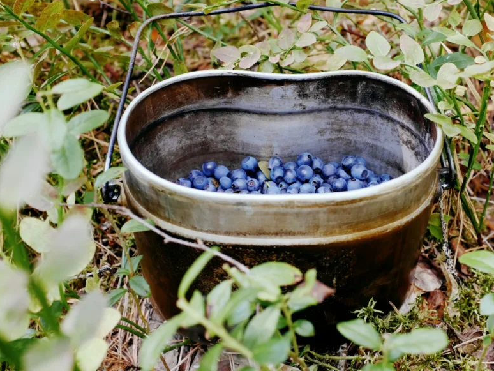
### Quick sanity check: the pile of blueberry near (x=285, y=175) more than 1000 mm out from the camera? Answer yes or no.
No.

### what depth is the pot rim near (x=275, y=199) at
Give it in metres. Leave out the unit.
0.372

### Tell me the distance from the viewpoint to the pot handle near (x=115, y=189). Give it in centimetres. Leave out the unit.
41.7

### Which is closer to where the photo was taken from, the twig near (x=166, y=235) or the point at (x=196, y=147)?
twig near (x=166, y=235)

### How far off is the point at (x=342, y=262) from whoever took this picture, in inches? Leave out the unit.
15.9

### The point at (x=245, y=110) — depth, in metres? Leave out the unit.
0.488

